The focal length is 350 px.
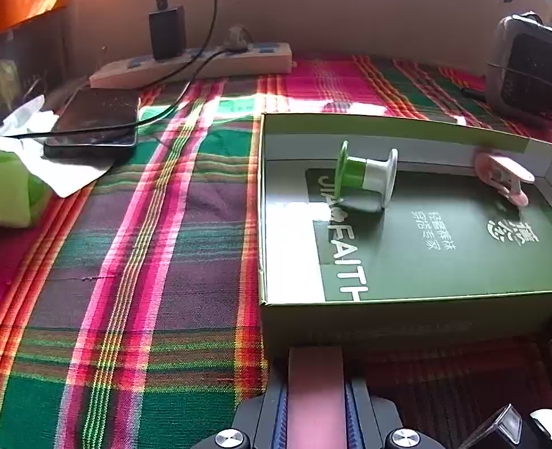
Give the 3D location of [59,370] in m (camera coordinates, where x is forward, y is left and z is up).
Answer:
(0.125, 0.099, -0.060)

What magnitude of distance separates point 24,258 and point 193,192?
4.64 inches

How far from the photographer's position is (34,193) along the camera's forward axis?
0.191 m

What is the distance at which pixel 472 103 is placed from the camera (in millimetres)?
377

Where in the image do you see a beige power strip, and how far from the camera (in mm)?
(261, 64), 394 mm

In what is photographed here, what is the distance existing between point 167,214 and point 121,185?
54 mm

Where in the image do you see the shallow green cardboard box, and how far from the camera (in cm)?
(427, 315), 11.1 cm

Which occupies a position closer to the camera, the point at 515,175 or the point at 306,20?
the point at 515,175

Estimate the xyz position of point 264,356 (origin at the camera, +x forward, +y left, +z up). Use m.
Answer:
(0.126, 0.005, -0.050)

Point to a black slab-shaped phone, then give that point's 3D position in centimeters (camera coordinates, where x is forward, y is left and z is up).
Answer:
(95, 119), at (26.8, 15.6, 9.5)

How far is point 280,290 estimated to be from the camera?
15.3cm

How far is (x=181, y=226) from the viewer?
191 mm

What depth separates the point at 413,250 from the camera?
17.2 centimetres

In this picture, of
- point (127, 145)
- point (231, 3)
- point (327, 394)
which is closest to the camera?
point (327, 394)

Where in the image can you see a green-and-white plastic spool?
(367,173)

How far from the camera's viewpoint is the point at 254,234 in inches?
7.22

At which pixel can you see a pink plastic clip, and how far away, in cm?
(506,173), 20.2 cm

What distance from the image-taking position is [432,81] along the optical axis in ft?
1.402

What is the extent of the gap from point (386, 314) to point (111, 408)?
111 mm

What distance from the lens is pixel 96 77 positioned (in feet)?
1.258

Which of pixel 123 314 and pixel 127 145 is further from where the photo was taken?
pixel 127 145

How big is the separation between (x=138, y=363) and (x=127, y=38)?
1.784ft
